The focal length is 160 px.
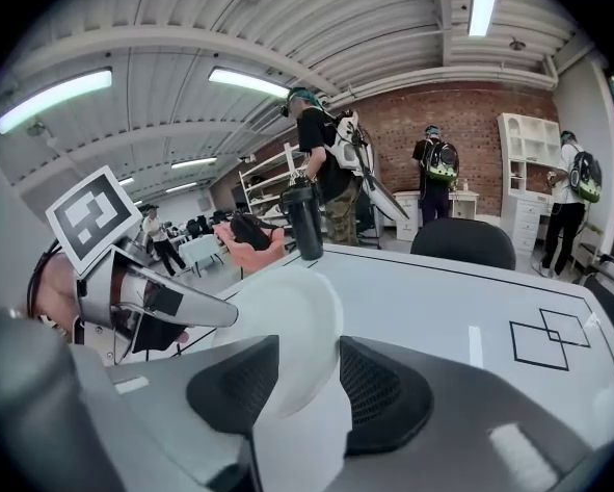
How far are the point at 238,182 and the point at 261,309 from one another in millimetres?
5688

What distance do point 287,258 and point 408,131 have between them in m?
3.015

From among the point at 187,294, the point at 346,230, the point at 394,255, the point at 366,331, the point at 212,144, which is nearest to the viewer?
the point at 187,294

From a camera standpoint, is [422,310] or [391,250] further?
[391,250]

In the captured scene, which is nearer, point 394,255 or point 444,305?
point 444,305

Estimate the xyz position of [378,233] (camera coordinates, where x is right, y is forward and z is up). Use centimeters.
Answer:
(122.0, 254.6, 22.4)

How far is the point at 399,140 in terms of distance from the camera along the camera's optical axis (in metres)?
2.181

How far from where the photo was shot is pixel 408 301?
21.3 centimetres

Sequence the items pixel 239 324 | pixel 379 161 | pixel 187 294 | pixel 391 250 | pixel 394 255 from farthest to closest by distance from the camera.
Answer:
pixel 379 161 → pixel 391 250 → pixel 394 255 → pixel 239 324 → pixel 187 294

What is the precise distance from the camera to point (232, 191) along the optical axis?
509.9cm

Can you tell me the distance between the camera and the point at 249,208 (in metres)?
4.519

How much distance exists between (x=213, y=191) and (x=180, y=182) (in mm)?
1598

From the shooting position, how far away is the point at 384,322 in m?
0.189

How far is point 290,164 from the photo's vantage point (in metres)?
2.908

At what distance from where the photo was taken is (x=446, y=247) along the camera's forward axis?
0.514 metres

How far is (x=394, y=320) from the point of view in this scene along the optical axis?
187 mm

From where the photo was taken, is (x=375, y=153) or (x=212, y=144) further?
(x=212, y=144)

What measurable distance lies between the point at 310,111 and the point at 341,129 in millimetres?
243

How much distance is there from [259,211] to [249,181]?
2.958 feet

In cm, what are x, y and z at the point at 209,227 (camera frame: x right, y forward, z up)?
(-375.1, 552.7, 76.4)

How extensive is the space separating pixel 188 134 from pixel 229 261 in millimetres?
2900

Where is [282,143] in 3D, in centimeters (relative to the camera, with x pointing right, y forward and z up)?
(-61.9, 355.8, 256.4)

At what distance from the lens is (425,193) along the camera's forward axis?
4.948ft
